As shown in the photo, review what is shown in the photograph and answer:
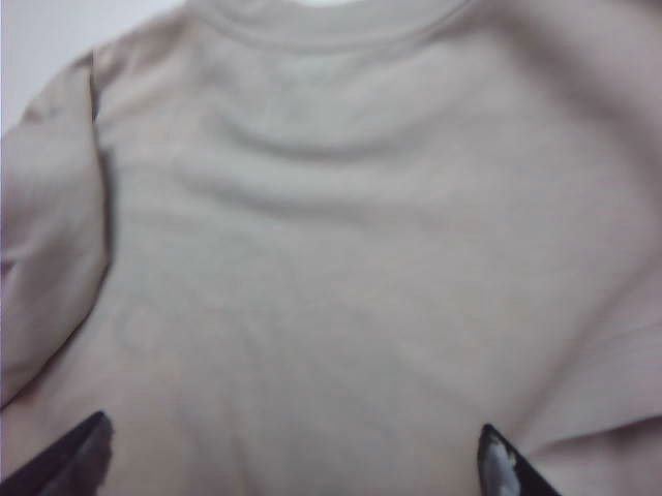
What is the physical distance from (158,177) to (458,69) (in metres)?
0.19

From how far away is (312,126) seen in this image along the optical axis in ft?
0.76

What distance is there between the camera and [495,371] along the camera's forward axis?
0.545 ft

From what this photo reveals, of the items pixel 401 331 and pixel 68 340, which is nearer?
pixel 401 331

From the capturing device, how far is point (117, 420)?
26.8 centimetres

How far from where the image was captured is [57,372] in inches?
12.14

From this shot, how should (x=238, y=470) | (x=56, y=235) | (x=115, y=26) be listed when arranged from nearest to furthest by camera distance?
(x=238, y=470) < (x=56, y=235) < (x=115, y=26)

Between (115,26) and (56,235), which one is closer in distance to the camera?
(56,235)

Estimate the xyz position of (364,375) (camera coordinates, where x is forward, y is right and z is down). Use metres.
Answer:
(0.193, 0.011, 0.053)

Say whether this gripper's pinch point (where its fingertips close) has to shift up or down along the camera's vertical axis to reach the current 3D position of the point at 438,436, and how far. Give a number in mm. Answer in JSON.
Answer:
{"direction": "down", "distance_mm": 32}

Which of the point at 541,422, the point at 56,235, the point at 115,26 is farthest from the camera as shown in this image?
the point at 115,26

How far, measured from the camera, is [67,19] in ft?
1.32

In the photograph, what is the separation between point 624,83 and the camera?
153 mm

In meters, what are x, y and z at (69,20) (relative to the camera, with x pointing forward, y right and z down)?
(0.399, -0.226, -0.192)

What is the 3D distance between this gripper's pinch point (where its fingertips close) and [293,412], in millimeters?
118

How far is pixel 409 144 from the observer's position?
20.0cm

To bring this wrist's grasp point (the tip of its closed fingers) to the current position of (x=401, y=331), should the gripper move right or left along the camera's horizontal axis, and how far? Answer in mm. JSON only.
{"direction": "right", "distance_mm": 35}

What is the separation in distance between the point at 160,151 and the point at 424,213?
0.602 feet

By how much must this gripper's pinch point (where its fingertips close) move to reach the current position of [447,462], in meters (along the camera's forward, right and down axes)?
(0.074, 0.048, 0.040)

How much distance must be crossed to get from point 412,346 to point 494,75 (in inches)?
4.33

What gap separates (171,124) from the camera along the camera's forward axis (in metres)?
0.29

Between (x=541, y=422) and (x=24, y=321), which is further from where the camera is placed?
(x=24, y=321)

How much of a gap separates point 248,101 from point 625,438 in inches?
8.88

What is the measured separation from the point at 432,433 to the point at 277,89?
0.18 meters

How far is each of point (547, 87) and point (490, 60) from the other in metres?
0.03

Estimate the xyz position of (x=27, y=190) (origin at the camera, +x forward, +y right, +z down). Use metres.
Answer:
(0.299, -0.196, -0.035)

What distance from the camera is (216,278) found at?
248mm
